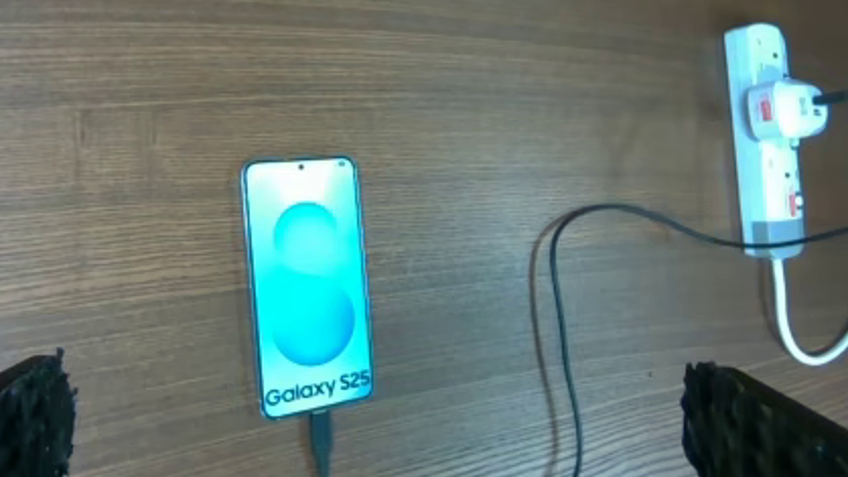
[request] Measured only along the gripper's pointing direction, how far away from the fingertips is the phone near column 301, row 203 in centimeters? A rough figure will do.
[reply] ~26 cm.
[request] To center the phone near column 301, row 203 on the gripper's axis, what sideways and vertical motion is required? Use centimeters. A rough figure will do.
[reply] Left by 5 cm, down by 12 cm.
